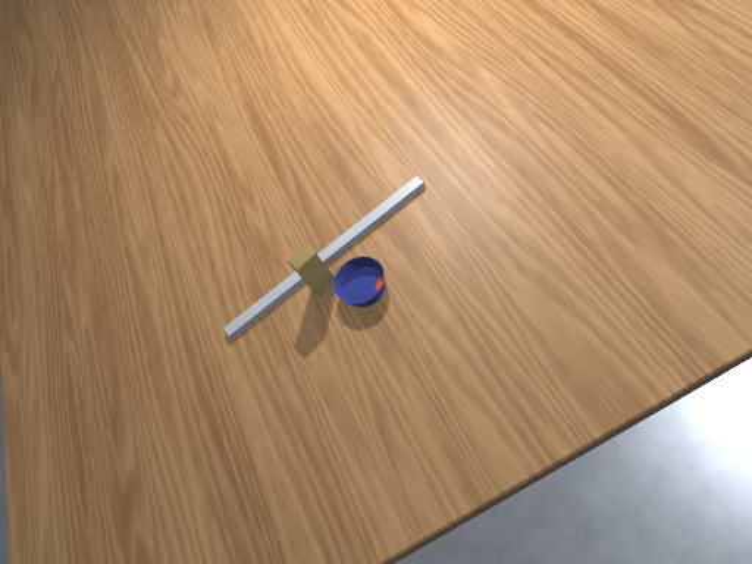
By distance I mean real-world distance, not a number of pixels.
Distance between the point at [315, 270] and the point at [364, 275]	57mm
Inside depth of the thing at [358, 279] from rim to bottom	15mm
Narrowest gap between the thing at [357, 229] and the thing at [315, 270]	10mm
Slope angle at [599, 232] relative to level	0°
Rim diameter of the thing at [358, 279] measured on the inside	55mm
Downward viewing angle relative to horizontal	57°
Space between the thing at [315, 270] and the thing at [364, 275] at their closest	7mm
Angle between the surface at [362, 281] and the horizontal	0°
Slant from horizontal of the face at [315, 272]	90°
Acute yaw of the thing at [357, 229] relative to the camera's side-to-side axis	35°
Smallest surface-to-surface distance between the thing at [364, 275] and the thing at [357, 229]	30mm
